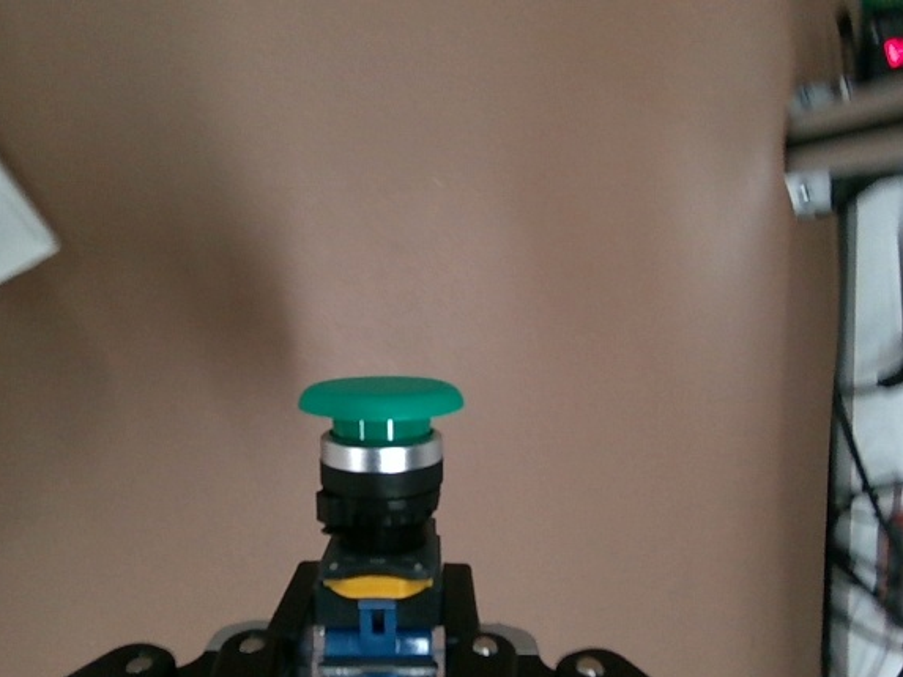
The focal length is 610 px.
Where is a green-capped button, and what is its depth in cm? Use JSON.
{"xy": [380, 410], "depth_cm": 12.9}
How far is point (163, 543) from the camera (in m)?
0.34
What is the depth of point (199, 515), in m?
0.34
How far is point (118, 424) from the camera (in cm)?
32.3
